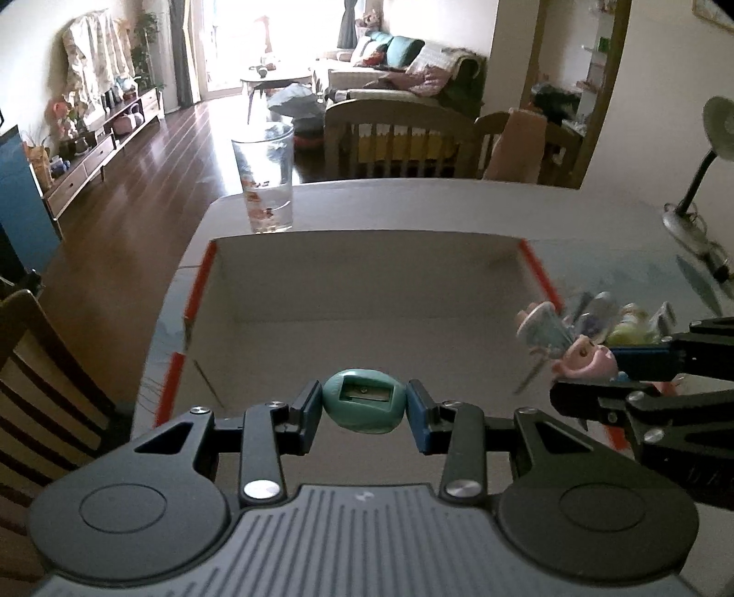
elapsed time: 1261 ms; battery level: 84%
1. Let me check the distance from the teal egg-shaped sharpener near column 362, row 403 to the open cardboard box near column 367, row 275.
About 0.186 m, straight-line.
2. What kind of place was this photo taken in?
It was taken in a home, at a table that looks out onto a living room.
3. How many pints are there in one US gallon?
There are 8 pints in one US gallon.
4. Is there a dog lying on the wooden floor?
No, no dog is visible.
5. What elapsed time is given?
1261 ms
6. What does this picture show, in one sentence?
A gripper holds a small teal pencil sharpener over an open white box on a table, with another gripper holding a small doll-like figure at the right and a living room behind.
